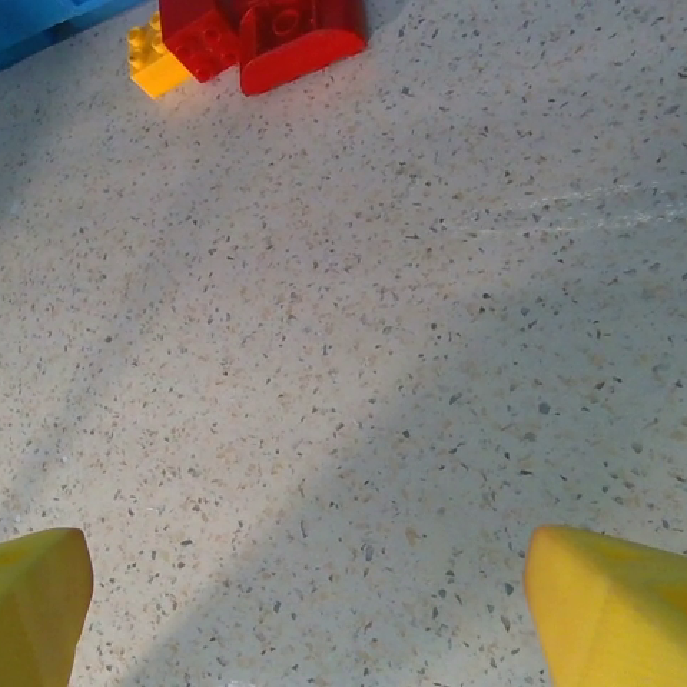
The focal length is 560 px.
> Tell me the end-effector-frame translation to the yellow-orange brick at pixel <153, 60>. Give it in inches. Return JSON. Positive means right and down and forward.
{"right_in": -3.1, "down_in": -3.1, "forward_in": 10.3}
